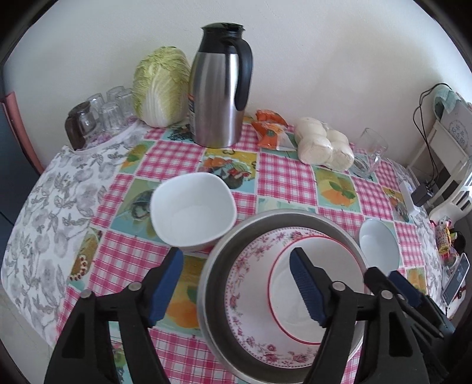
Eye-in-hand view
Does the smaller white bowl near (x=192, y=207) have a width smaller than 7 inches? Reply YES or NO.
YES
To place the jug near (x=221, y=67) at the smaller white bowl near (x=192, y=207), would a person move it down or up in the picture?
down
